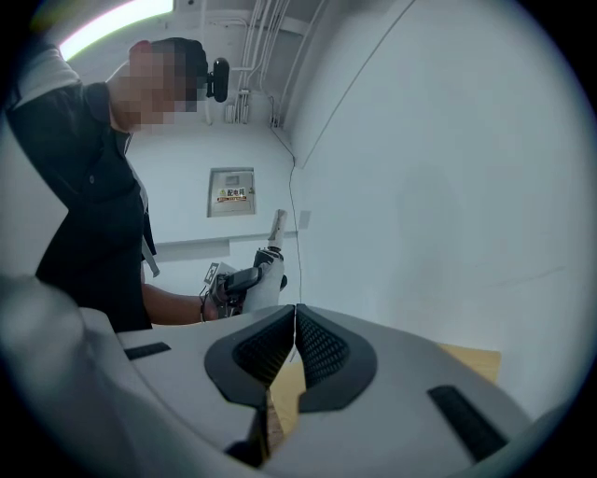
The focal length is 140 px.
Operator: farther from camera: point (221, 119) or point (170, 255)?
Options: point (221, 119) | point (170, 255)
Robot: point (221, 119)
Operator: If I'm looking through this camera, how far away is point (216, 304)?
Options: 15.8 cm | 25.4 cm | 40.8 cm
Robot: 25.4 cm
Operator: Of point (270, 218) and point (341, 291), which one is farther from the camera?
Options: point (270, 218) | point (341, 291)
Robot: point (270, 218)
